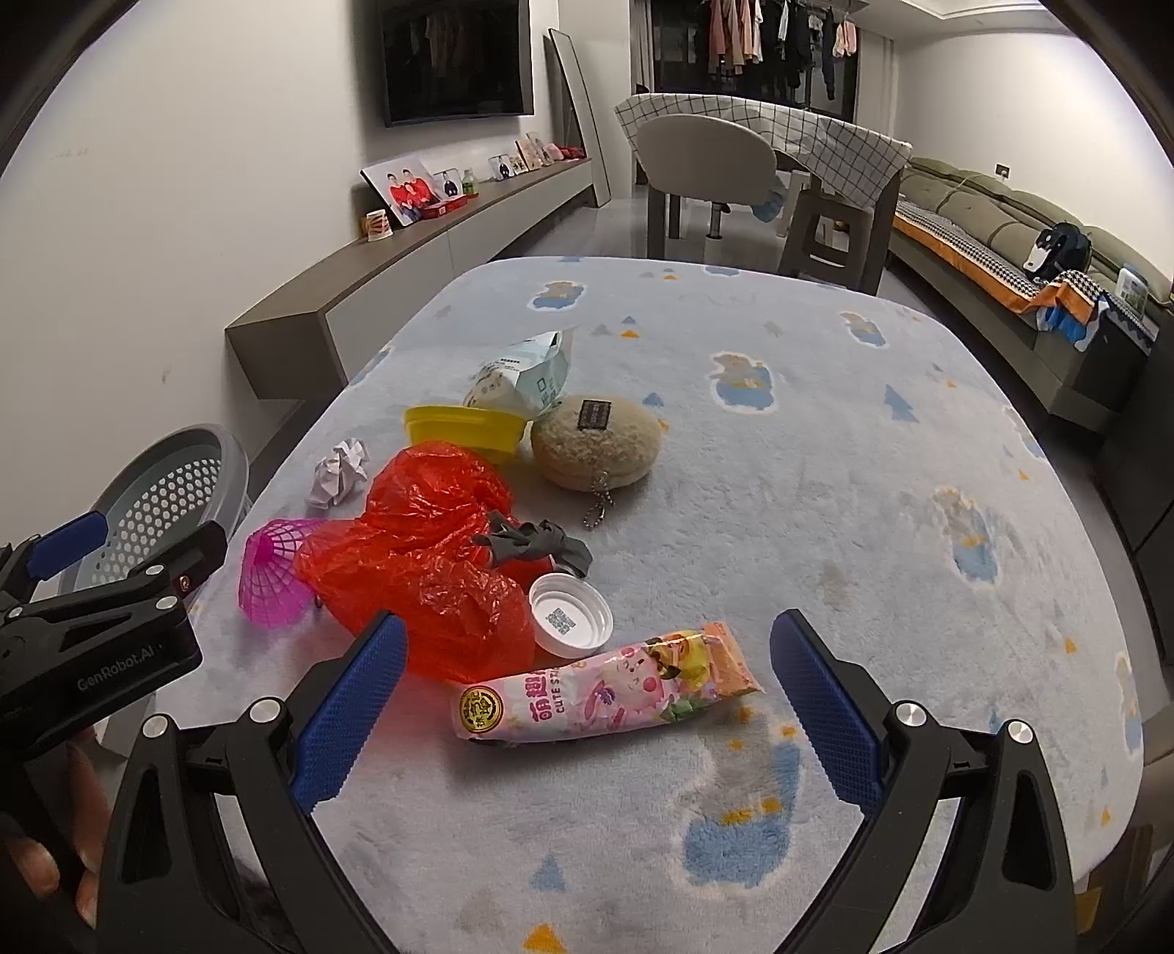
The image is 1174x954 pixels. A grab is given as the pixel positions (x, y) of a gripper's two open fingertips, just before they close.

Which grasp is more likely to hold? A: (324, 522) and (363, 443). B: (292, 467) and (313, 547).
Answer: A

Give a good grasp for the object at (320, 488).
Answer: [[306, 473], [388, 488]]

